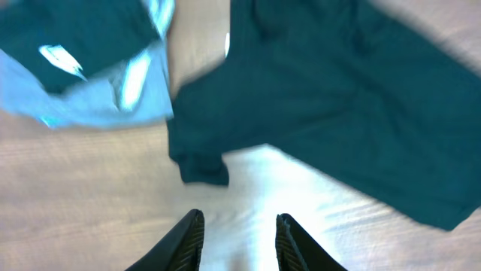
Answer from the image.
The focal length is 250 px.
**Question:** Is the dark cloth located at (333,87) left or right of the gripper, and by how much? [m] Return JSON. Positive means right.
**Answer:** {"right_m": 0.162}

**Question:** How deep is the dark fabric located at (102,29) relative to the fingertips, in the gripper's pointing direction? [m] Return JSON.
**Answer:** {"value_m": 0.286}

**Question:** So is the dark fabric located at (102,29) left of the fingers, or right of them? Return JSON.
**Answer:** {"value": "left"}

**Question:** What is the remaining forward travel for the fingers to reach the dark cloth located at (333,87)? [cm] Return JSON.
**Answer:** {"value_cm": 35.5}

